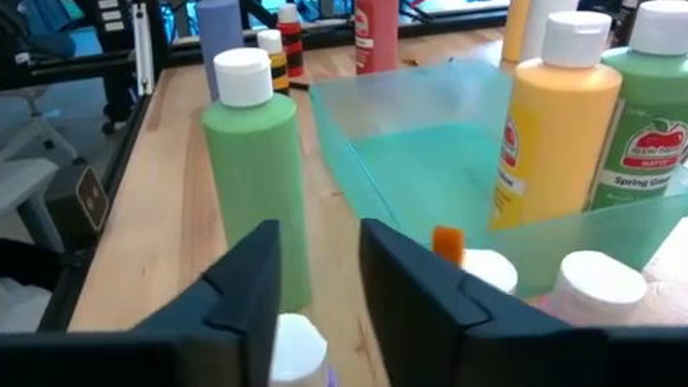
The separation between the fingertips and the small white-capped purple bottle at <293, 360> measures 57 millimetres.
From the end effector fingertips to the green bottle at <252, 177> it is 122 millimetres.
